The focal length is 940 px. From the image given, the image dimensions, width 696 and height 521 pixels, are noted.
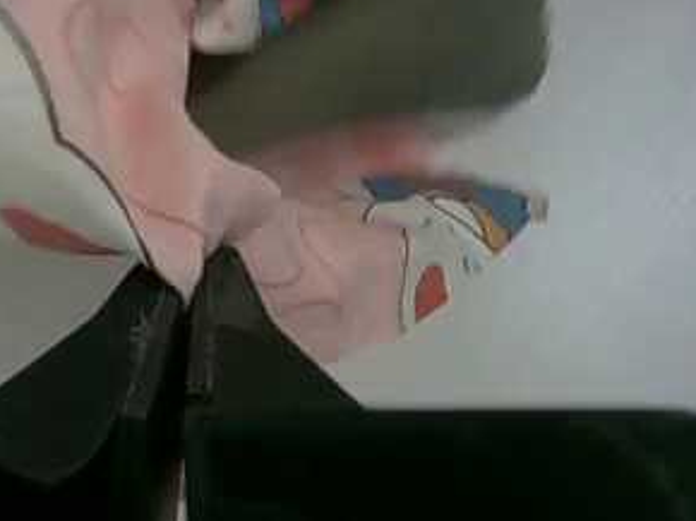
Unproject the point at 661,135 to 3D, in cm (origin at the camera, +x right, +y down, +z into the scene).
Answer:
(12.2, -5.0, 38.3)

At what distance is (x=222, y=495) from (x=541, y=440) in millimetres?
12

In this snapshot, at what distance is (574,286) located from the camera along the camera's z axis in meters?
0.376

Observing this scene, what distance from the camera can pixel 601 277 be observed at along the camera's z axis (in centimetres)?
37.9

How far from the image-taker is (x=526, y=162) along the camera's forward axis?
1.215 ft

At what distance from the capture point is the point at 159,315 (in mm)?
110

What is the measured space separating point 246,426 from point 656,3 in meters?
0.384

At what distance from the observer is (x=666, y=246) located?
1.261 ft

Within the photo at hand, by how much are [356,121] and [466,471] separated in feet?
0.944

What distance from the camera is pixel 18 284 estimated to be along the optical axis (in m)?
0.327

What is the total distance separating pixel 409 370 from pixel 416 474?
1.081 ft

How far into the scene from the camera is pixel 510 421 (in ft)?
0.118

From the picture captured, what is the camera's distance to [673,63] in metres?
0.383

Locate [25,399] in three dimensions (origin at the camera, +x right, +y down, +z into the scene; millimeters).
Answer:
(-29, 13, 84)

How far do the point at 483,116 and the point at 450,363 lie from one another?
3.71 inches

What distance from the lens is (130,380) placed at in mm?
90

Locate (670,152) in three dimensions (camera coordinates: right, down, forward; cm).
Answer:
(12.6, -4.3, 38.4)
